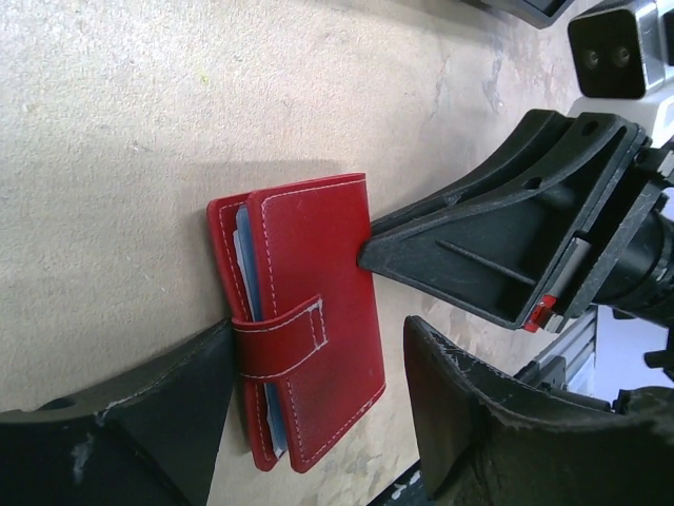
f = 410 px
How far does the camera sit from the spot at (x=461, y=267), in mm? around 186 millimetres
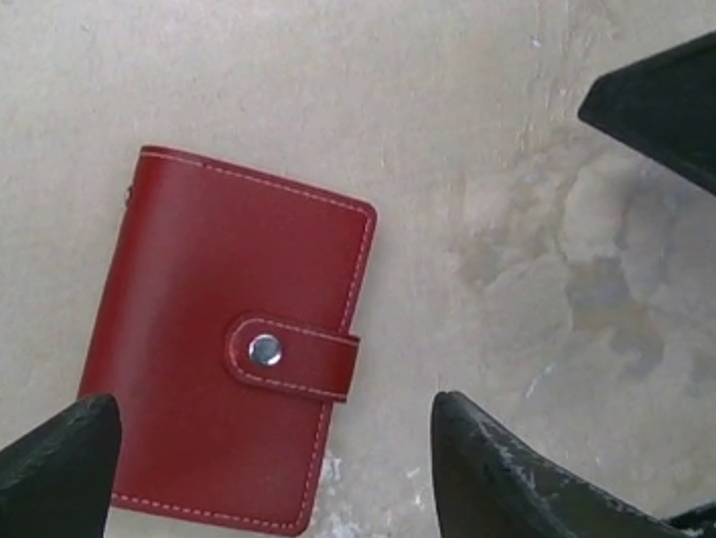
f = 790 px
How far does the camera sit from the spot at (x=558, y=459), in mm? around 279 millimetres
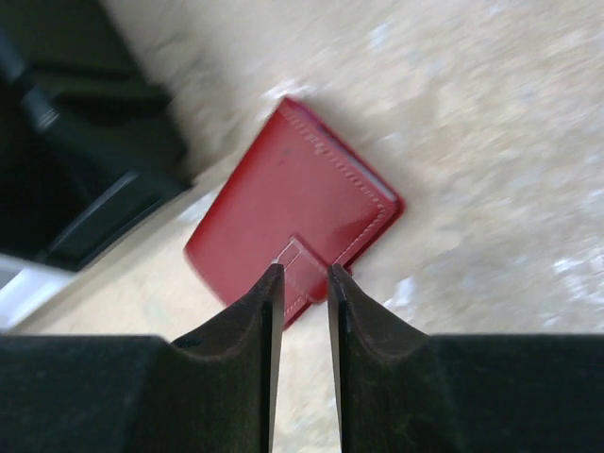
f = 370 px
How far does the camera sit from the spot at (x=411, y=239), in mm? around 176 millimetres
